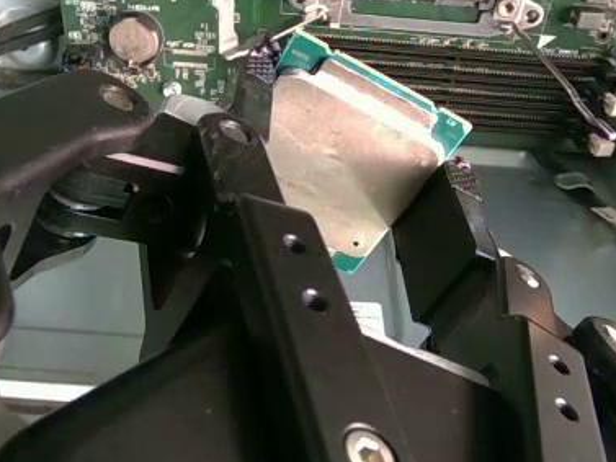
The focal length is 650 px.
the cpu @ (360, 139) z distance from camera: 14.0 centimetres
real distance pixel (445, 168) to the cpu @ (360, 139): 2.0 centimetres
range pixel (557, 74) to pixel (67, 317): 21.2 centimetres
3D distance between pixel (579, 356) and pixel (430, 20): 18.6 centimetres
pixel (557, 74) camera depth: 26.8 centimetres
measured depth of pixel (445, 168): 14.1 centimetres
